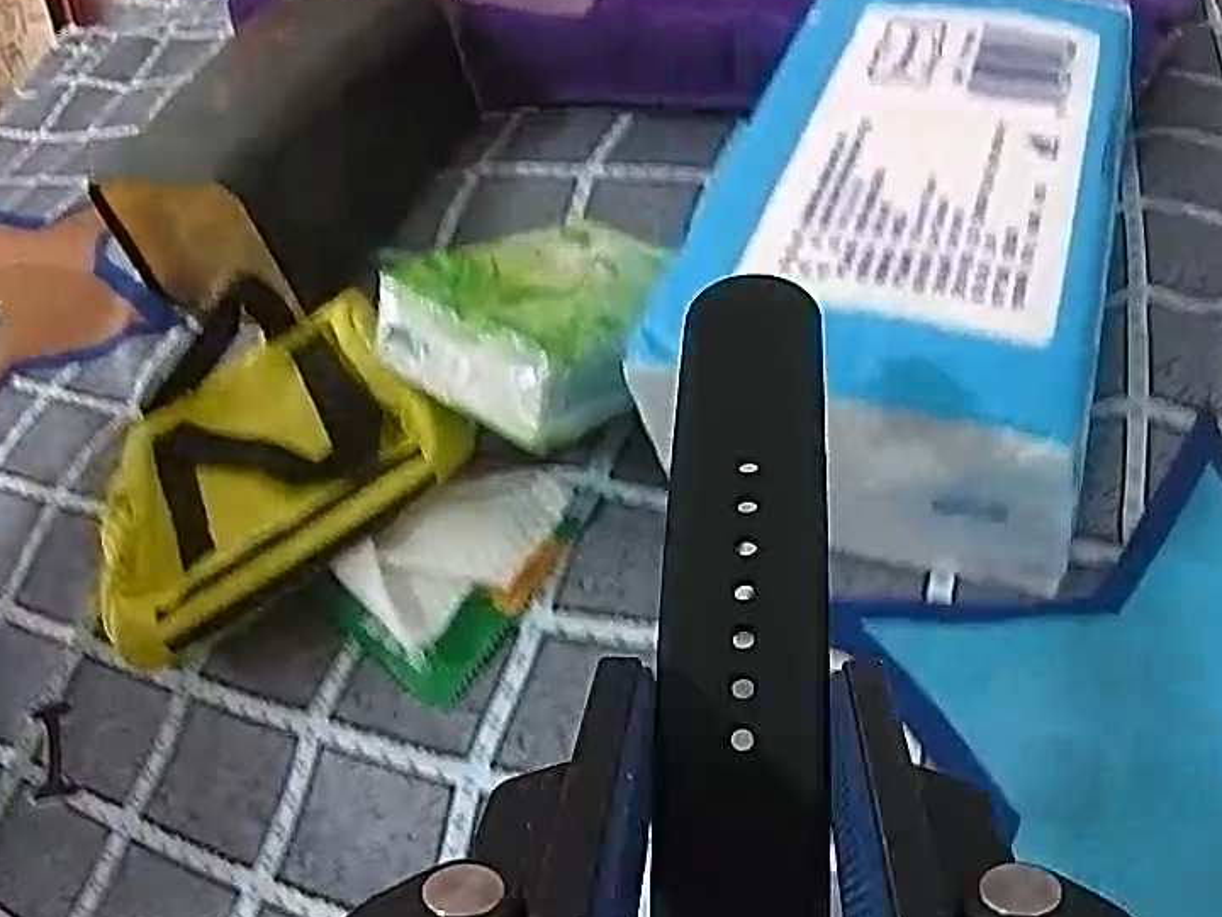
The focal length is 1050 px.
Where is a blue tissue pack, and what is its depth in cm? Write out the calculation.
Position in the image: (925, 253)
Opposite edges: (682, 239), (1104, 302)
Span in pixels = sqrt((1104 - 682)**2 + (302 - 239)**2) = 427 px
True span ~ 8.8 cm
Distance = focal length * true span / span in pixels = 1050 * 8.8 / 427 = 21.6 cm
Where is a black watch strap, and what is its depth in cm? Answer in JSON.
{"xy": [742, 557], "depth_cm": 12.5}
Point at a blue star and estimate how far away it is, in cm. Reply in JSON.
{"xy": [1197, 714], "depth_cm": 19.0}
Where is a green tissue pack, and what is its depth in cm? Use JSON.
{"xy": [516, 323], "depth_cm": 22.4}
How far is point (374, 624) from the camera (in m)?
0.231
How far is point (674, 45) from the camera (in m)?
0.325
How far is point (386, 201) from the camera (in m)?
0.325
